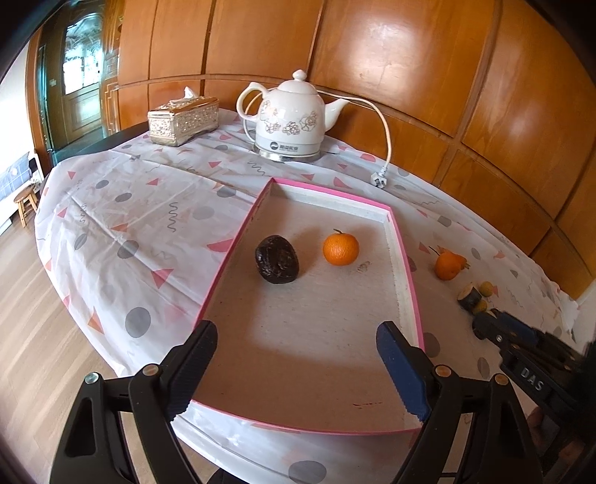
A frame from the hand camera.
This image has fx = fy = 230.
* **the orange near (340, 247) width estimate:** 38mm.
